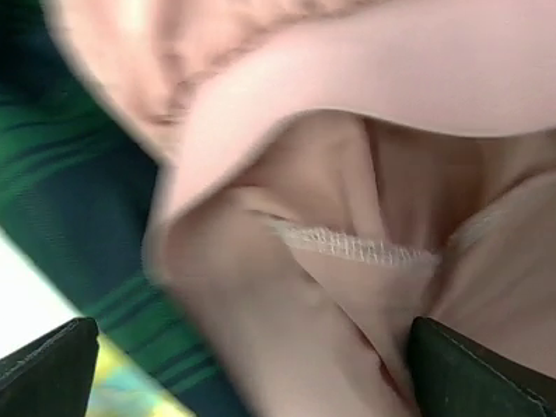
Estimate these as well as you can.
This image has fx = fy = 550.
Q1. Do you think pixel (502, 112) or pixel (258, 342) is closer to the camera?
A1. pixel (502, 112)

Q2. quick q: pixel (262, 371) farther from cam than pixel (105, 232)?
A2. no

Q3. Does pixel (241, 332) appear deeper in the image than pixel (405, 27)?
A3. yes

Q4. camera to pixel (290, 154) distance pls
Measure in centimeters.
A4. 13.5 cm

